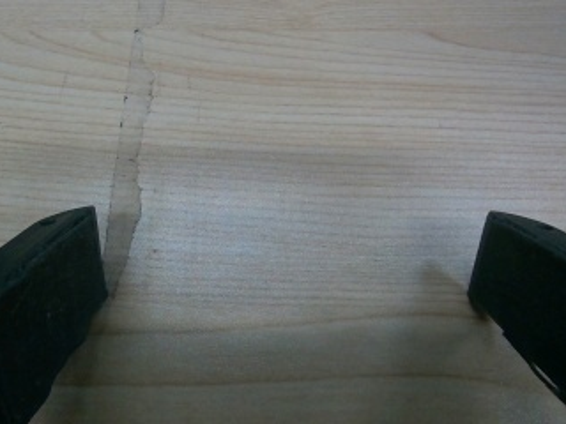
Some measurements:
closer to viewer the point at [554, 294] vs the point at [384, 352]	the point at [554, 294]
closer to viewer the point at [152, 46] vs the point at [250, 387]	the point at [250, 387]
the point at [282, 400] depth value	4.3 inches
